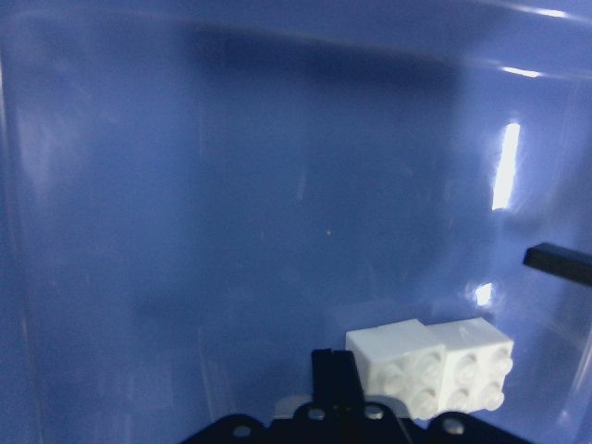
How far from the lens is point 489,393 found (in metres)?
0.175

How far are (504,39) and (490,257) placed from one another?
86 mm

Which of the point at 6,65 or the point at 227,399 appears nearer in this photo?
the point at 6,65

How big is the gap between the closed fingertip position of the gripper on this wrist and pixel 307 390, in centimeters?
1.6

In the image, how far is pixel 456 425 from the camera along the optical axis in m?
0.104

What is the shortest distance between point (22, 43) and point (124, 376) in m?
0.103

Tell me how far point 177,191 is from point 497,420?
0.197 m

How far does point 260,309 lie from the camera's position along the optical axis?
151mm

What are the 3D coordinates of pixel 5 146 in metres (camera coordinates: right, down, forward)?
(-0.076, -0.020, 0.111)

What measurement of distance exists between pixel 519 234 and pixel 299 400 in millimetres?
114

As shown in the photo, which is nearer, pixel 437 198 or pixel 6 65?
pixel 6 65

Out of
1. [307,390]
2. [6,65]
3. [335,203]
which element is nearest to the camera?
[6,65]

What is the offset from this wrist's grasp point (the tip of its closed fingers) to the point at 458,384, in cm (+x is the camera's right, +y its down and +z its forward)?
(5.0, 0.5, 0.7)

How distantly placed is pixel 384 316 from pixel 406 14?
0.109 m

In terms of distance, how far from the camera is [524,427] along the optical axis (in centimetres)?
22.8

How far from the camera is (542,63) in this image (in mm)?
156

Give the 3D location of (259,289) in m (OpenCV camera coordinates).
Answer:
(-0.014, 0.023, 0.149)

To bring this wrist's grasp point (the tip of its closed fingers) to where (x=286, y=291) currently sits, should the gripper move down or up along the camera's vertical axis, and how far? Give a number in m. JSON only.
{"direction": "up", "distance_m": 0.033}

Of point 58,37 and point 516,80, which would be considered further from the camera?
point 516,80

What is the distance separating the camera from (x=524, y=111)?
0.163 meters

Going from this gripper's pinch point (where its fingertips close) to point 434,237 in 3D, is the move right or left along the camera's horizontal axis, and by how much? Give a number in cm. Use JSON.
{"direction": "right", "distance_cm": 4.0}

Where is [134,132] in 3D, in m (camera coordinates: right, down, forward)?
(-0.046, -0.026, 0.120)

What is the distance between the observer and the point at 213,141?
128mm

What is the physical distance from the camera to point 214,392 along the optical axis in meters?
0.156

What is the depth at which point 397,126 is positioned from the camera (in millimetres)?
147

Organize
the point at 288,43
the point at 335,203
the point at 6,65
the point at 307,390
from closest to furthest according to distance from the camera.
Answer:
the point at 6,65 < the point at 288,43 < the point at 335,203 < the point at 307,390

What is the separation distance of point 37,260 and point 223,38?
8.2 centimetres
